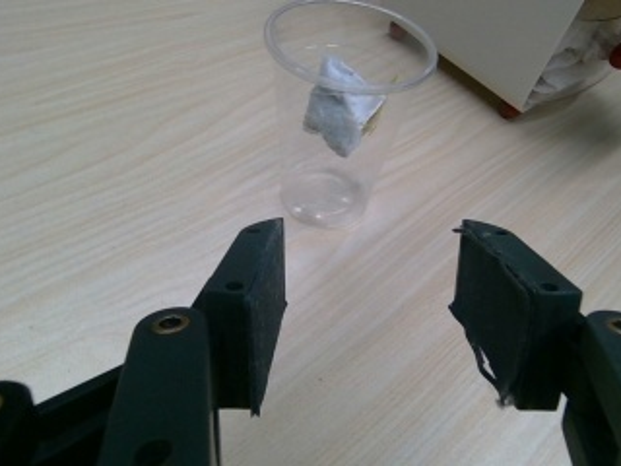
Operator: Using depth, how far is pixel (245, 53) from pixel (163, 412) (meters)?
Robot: Just about 0.318 meters.
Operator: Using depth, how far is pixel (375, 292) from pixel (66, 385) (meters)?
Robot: Just about 0.136 meters.
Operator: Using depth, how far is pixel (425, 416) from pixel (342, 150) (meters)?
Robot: Just about 0.117 meters.
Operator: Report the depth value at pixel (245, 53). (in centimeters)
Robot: That's 32.7 centimeters.
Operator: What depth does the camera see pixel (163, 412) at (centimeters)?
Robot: Somewhere near 5.4 centimeters.
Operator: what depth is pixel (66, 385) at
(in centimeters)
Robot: 17.0 centimeters, roughly.
